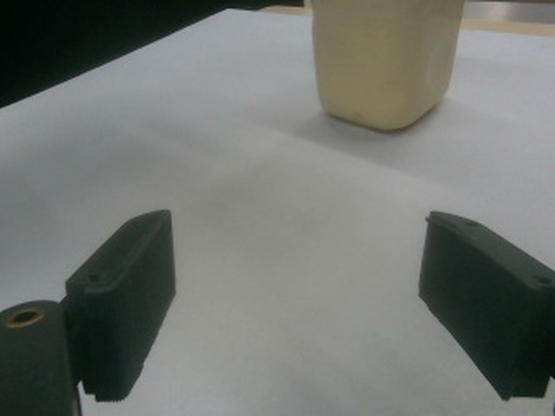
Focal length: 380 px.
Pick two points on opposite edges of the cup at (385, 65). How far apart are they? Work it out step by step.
Physical size ≈ 9.6 cm
Opposite edges: (316, 65), (451, 65)
Apparent size = 451 - 316 = 135 px
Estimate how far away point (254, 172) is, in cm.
27.1
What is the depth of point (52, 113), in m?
0.413
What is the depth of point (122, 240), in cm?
8.3
